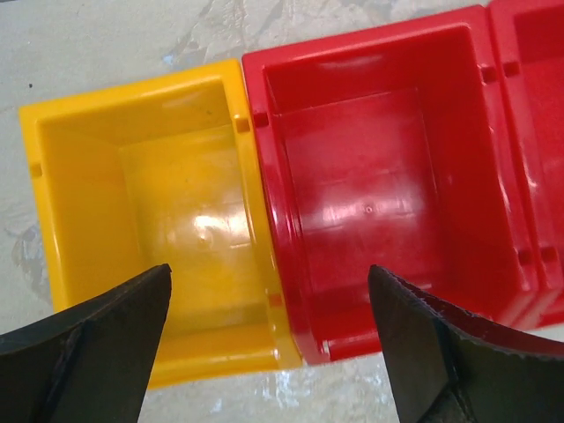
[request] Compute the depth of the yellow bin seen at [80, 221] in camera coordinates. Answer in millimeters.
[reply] 194
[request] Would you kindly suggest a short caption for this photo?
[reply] Gripper above empty colored bins
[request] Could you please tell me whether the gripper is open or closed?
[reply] The gripper is open.
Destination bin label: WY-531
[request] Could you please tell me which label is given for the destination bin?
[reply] The destination bin label is WY-531.
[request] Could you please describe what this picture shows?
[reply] Plastic bins in yellow and red sit side by side on a grey surface, with two dark gripper fingers reaching in from the bottom of the view.
